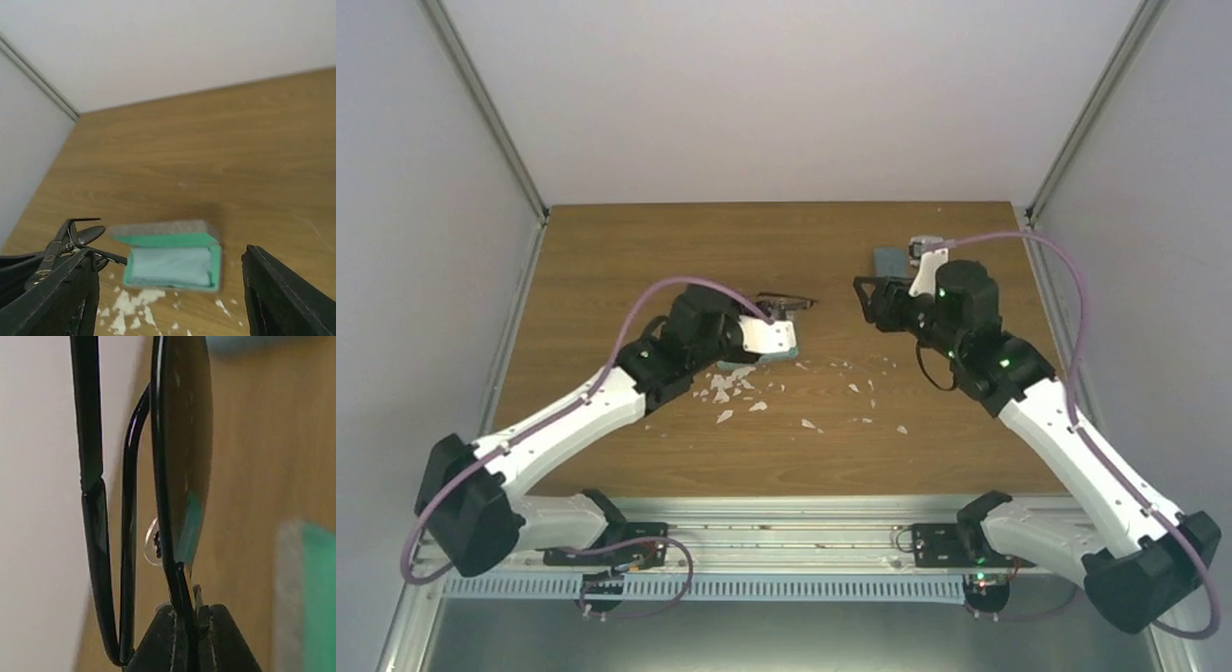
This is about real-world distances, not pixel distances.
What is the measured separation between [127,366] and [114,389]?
0.131ft

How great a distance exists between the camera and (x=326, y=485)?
346 mm

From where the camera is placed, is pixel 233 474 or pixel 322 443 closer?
pixel 322 443

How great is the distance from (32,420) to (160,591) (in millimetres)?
255

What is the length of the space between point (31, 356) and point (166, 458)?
0.515 metres

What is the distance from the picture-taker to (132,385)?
0.629 meters

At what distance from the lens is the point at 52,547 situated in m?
0.575

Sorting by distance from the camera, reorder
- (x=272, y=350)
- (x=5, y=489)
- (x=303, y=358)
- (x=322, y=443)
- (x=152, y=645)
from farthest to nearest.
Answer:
(x=5, y=489), (x=272, y=350), (x=303, y=358), (x=322, y=443), (x=152, y=645)

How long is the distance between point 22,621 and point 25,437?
219 mm

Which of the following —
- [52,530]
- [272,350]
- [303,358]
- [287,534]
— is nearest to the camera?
[287,534]

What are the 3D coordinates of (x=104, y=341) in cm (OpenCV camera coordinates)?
(-8.5, -21.9, 60.2)

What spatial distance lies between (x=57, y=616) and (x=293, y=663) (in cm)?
39.7

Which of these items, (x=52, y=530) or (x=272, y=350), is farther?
(x=52, y=530)

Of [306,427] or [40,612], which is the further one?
[40,612]

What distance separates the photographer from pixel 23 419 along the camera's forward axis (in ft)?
1.786

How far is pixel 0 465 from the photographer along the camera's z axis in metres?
0.532

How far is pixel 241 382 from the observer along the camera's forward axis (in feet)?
1.468

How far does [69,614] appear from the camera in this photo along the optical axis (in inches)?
23.31

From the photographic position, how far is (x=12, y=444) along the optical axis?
539 millimetres

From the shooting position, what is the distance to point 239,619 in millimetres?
391

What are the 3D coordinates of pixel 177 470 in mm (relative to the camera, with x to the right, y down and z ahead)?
(2, -7, 92)

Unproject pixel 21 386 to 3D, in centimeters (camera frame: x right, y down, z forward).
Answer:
(-17.4, -14.0, 54.0)

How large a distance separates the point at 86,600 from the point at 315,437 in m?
0.376
